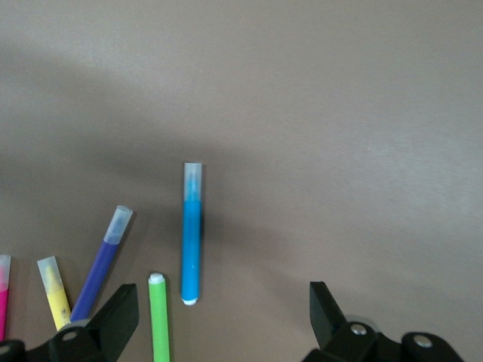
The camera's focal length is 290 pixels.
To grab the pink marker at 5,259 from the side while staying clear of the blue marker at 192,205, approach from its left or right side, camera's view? left
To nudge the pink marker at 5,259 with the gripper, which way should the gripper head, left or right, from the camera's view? left
